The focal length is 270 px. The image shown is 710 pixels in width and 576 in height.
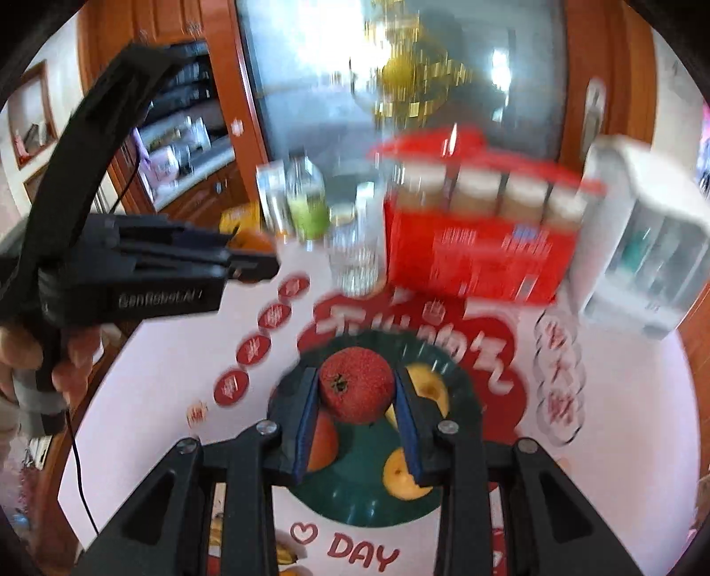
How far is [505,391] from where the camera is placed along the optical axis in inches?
11.58

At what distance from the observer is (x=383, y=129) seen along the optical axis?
43.2cm

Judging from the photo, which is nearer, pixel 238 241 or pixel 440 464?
pixel 440 464

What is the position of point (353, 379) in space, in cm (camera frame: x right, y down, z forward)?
(-0.1, 3.1, 10.9)

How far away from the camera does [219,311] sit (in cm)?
44.4

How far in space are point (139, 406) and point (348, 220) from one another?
1.651 ft

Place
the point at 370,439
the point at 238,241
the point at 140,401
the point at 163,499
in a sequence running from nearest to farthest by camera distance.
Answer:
the point at 163,499 → the point at 238,241 → the point at 370,439 → the point at 140,401

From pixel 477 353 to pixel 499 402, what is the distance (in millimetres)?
76

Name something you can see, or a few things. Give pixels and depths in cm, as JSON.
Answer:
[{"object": "plate", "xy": [355, 505], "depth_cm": 21.9}, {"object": "red fruit", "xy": [356, 384], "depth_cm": 10.8}]

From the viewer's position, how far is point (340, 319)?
1.328 feet

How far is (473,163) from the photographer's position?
272mm

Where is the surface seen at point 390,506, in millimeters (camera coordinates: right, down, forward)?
(34, 201, 214)

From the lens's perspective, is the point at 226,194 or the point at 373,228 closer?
the point at 373,228

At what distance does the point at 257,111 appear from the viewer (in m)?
0.448

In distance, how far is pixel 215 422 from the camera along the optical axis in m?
0.304

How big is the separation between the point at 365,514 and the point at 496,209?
0.373m

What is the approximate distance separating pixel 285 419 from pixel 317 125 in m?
0.556

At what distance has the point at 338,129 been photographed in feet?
1.501
